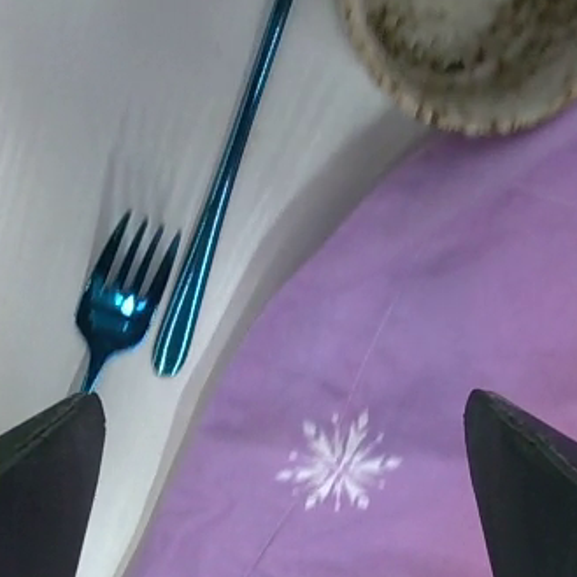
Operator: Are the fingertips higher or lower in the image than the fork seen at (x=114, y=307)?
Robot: Lower
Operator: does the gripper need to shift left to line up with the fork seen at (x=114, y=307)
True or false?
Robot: True
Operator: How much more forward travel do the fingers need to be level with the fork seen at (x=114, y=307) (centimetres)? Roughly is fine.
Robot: 6
